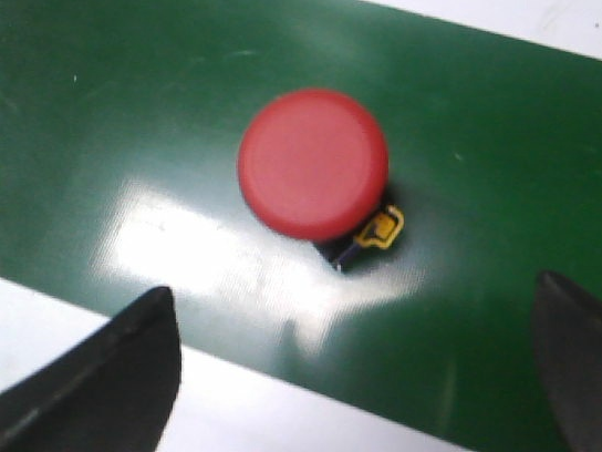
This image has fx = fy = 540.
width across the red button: 4 cm.
